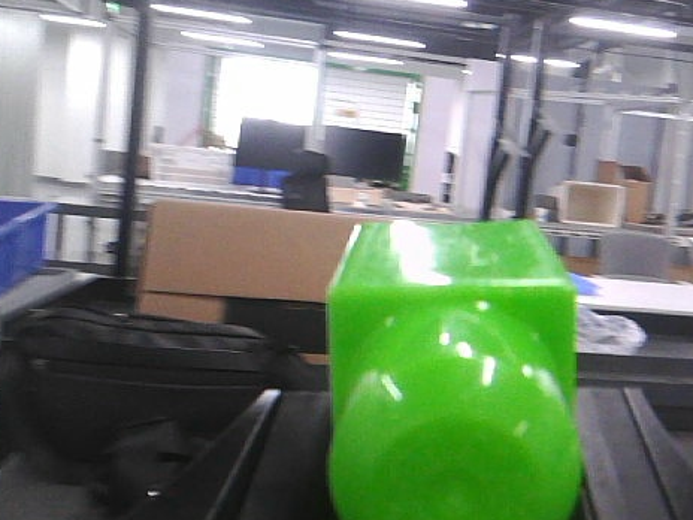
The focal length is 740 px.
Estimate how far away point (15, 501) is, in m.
0.752
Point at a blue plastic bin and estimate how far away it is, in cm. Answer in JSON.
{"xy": [5, 244], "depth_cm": 148.4}
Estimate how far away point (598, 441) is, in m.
0.095
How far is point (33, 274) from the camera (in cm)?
163.9
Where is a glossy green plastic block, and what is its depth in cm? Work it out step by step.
Location: (453, 336)
Edge pixels: (331, 421), (575, 418)
Size in the image = √((575 - 331)² + (421 - 418)²) = 244 px
Actual size ≈ 2.9 cm
Distance = focal length · actual size / size in the image = 740 · 2.9 / 244 = 8.8 cm
